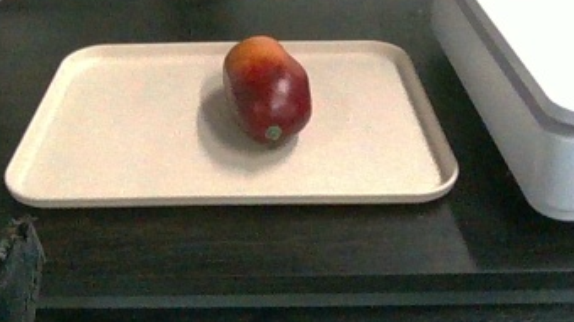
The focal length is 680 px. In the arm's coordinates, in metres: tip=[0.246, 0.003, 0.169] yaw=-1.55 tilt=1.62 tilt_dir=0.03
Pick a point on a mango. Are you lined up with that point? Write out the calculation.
Mango: pixel (267, 88)
Spot straight below the gripper: below the image
Gap right in the image ~ 0.000 m
Gap up in the image ~ 0.344 m
Image right, in the arm's axes = (cos(yaw), sin(yaw)) = (cos(-1.55), sin(-1.55)) = (0.021, -1.000)
Image up, in the arm's axes = (-sin(yaw), cos(yaw)) = (1.000, 0.021)
Move = gap right * image right + gap up * image up = 0.000 * (0.021, -1.000) + 0.344 * (1.000, 0.021) = (0.344, 0.007) m
Goal = tip + move = (0.246, 0.003) + (0.344, 0.007) = (0.590, 0.010) m
Distance to move = sqrt(0.344**2 + 0.007**2) = 0.344 m
Lined up (within 0.02 m)? 0.344 >= 0.02, so no
